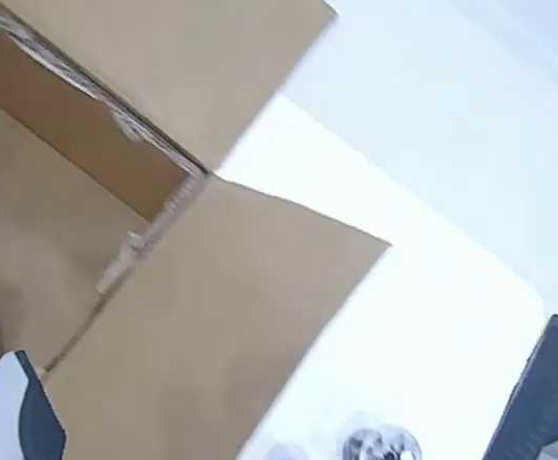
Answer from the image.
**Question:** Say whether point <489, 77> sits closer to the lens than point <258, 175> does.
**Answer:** No.

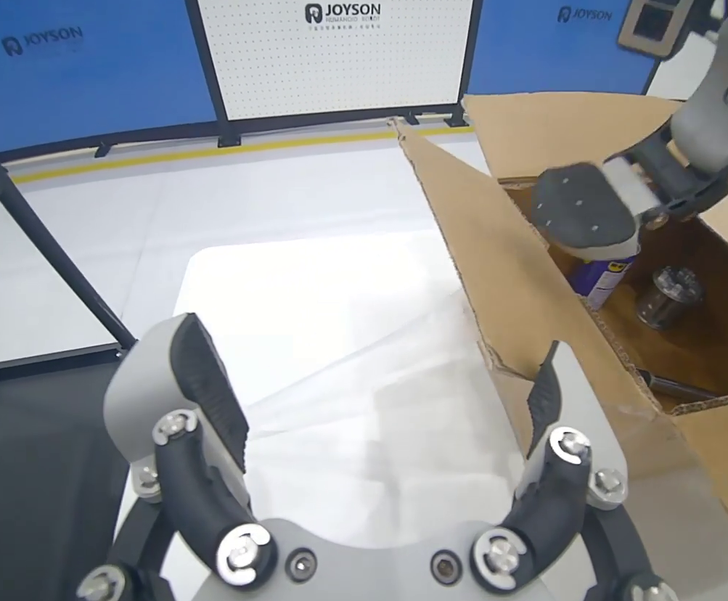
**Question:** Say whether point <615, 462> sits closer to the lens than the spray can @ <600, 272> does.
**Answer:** Yes.

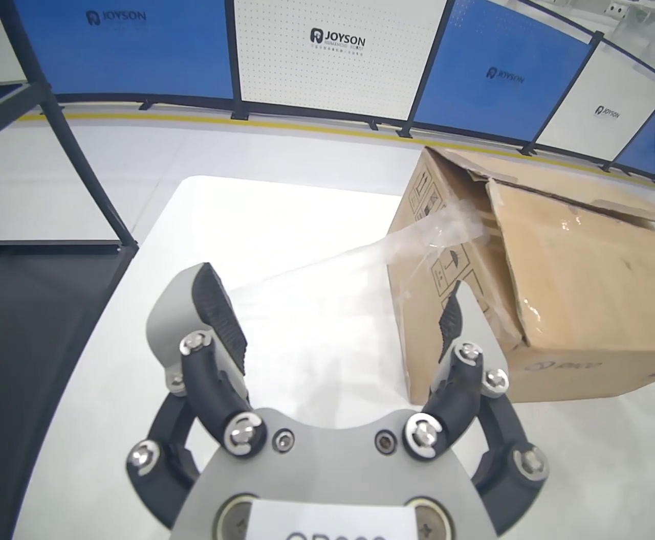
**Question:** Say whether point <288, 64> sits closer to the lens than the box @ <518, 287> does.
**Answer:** No.

